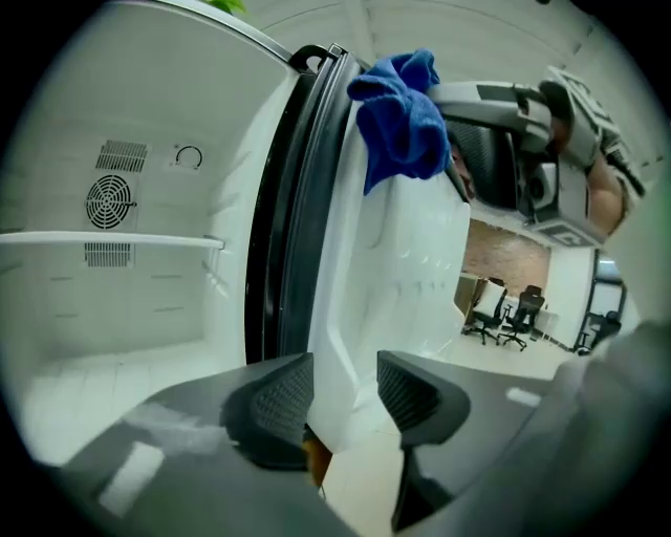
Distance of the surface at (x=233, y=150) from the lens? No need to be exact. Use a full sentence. The surface at (x=233, y=150) lies at roughly 5 inches from the camera.
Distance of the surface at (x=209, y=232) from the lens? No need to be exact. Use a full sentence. The surface at (x=209, y=232) lies at roughly 7 inches from the camera.
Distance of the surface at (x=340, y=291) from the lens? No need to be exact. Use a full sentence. The surface at (x=340, y=291) lies at roughly 5 inches from the camera.
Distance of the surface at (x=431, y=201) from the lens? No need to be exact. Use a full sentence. The surface at (x=431, y=201) lies at roughly 8 inches from the camera.
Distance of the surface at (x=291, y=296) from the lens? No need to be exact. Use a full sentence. The surface at (x=291, y=296) lies at roughly 4 inches from the camera.
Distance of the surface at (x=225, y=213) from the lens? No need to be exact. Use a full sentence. The surface at (x=225, y=213) lies at roughly 5 inches from the camera.
